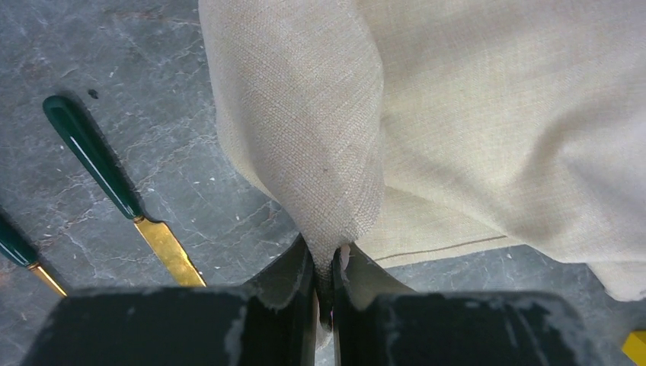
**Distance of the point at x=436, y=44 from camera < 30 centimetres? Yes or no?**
yes

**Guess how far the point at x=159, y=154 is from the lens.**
20.7 centimetres

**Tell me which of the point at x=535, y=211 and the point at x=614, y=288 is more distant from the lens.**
the point at x=614, y=288

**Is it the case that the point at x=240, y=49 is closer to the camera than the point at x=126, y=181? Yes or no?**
yes

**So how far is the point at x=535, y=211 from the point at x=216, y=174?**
23.1 centimetres

